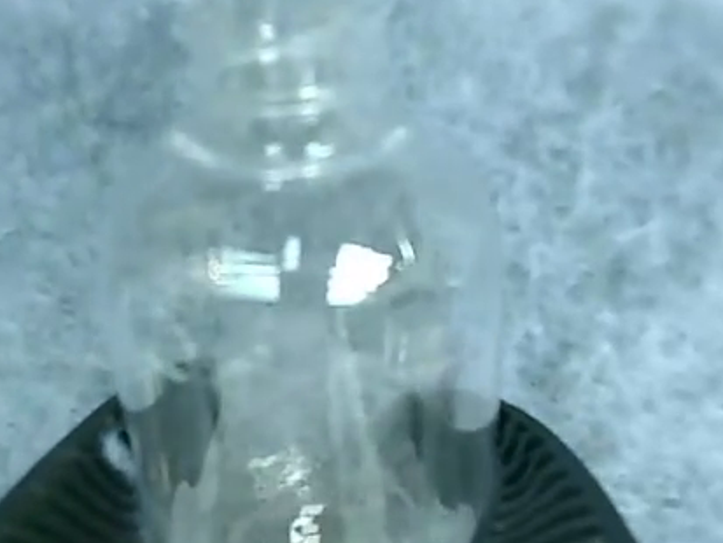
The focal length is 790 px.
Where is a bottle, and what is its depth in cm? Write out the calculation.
Location: (305, 270)
Endpoints: (109, 291), (499, 291)
Size in the image = 499 - 109 = 390 px
Real size ≈ 5.1 cm
Distance from the camera = focal length × real size / size in the image = 790 × 5.1 / 390 = 10.3 cm
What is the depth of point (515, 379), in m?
0.11
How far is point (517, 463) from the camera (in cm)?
9.8
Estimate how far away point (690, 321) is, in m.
0.11
